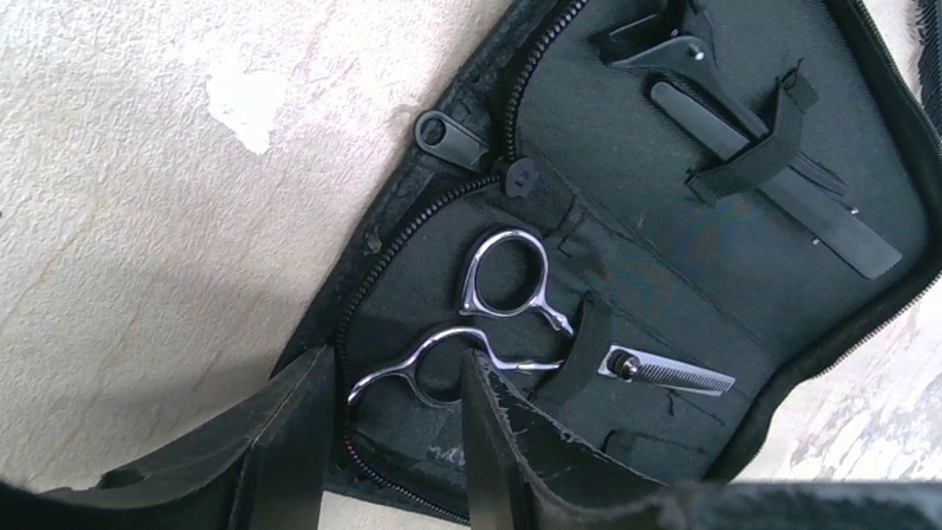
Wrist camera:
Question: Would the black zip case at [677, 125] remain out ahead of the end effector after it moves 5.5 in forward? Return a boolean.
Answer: false

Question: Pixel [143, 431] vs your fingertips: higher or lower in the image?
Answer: Pixel [143, 431] is lower in the image.

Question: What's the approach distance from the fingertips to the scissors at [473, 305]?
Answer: It's 2.2 cm.

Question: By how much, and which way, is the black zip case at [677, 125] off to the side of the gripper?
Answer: That's 8.5 cm right.

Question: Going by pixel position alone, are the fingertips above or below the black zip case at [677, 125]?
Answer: In the image, the fingertips are below the black zip case at [677, 125].

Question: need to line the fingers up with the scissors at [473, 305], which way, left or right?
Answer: right

